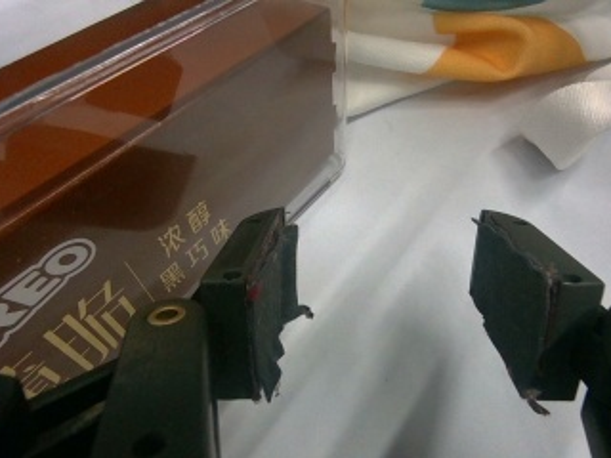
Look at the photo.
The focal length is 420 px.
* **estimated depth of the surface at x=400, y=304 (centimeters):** 12.6
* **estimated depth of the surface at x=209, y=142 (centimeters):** 10.1
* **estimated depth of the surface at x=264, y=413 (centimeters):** 10.9
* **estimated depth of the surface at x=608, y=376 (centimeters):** 6.1
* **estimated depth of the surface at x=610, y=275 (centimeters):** 12.6
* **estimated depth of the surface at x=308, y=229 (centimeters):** 14.6
